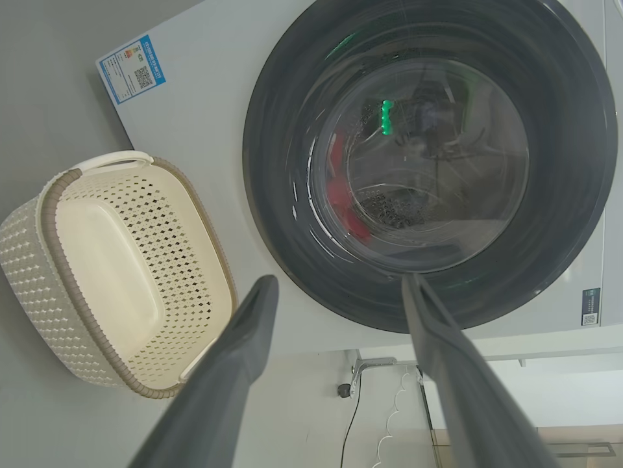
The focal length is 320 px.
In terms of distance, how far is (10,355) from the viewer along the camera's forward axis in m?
0.36

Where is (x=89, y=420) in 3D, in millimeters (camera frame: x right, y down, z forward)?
(-289, 243, 427)

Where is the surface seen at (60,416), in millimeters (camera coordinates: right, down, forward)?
(-303, 220, 394)

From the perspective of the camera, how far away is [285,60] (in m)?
0.35

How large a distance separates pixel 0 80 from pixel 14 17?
0.320ft

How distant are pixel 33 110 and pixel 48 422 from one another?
383mm

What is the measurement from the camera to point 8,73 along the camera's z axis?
39.4 centimetres

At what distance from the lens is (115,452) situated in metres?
0.45

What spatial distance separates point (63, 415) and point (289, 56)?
1.650 feet

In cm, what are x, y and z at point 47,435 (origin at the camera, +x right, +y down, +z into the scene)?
(-30.7, 23.4, 37.7)

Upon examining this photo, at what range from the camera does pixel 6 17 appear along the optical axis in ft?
1.30

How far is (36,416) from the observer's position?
370 mm

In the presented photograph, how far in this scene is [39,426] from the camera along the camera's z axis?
37.2 centimetres

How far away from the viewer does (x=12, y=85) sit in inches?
15.61

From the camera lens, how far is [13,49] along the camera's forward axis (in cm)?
40.2
